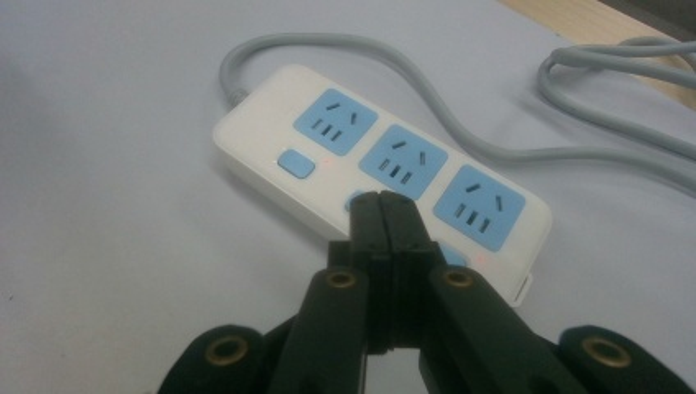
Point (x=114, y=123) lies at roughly 222mm from the camera.
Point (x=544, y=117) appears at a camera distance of 230mm.
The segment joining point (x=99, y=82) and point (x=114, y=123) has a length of 39mm.
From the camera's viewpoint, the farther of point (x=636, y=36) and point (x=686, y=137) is point (x=636, y=36).
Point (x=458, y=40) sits 260mm from the camera.
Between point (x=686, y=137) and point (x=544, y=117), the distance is 89mm.
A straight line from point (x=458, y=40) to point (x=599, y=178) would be 134mm long.
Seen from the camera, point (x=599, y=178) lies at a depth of 211mm.
